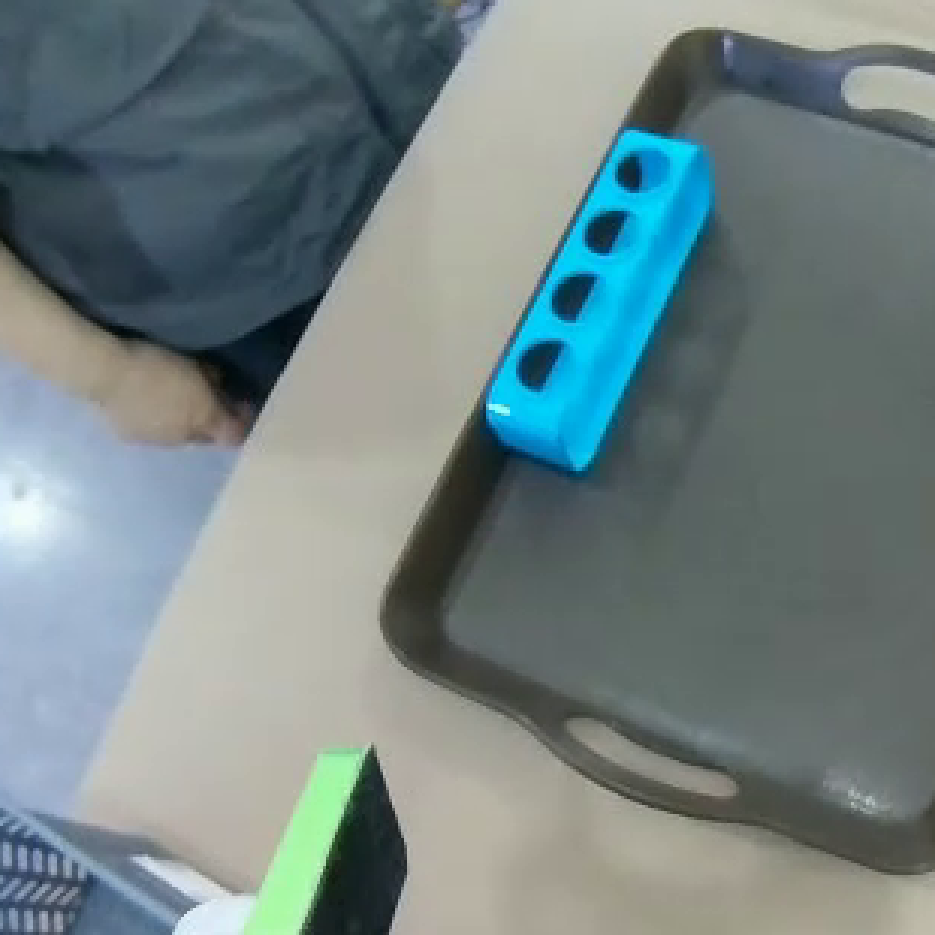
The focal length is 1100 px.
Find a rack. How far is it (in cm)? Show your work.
Pixel: (595, 297)
Edge pixels: (528, 454), (676, 140)
Span in pixels = sqrt((676 - 528)**2 + (454 - 140)**2) = 347 px
True span ~ 17.2 cm
Distance from the camera = focal length * true span / span in pixels = 1100 * 17.2 / 347 = 54.5 cm
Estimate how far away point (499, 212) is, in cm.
60.7
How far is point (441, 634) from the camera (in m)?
0.517
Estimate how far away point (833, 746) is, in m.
0.472
